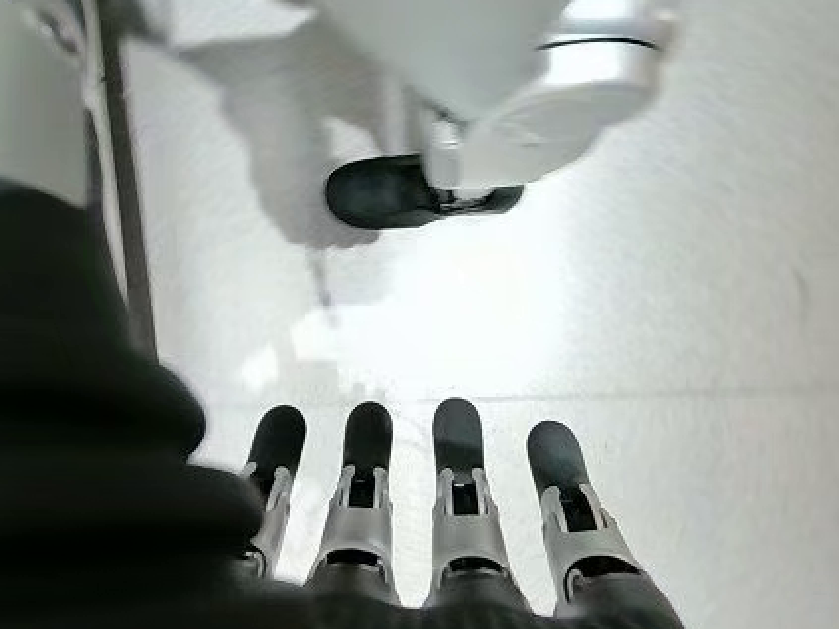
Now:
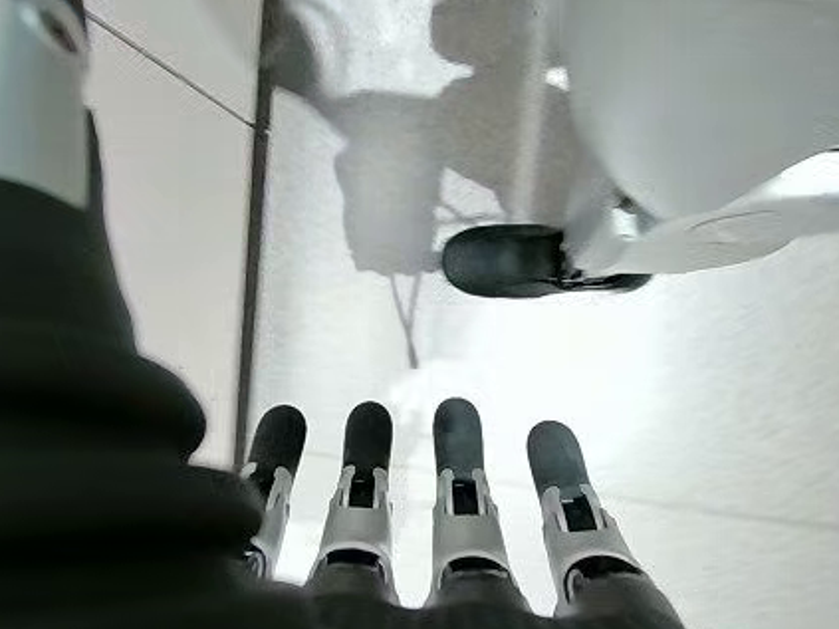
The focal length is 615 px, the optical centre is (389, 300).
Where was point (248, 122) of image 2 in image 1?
[101, 80]
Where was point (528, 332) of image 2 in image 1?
[419, 259]
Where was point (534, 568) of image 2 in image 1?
hidden
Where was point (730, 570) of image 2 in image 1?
[624, 445]
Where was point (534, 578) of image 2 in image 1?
hidden
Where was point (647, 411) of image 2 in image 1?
[535, 316]
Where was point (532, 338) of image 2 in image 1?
[423, 264]
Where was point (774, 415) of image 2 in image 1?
[645, 301]
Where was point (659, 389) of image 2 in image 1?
[543, 294]
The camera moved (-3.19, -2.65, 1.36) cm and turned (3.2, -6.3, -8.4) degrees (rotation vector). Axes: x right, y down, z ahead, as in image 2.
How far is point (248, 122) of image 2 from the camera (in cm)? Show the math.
Match in image 1: (101, 80)
Lens distortion: small
Without the rotation = (101, 80) rotated by (-3.2, 6.3, 8.4) degrees = (214, 94)
Parallax in x = 214 - 248 = -34 px
Pixels from centre = 214 - 389 = -175 px
Depth = (focal length * move right - pixels from centre * move ahead) / parallax = (615 * (-3.19) - (-175) * 1.36) / (-34) = (-1961.85 - (-238)) / (-34) = -1723.85 / (-34) = 50.7 cm
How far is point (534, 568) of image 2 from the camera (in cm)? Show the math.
Match in image 1: hidden, so can't triangulate
Depth: about 57.1 cm
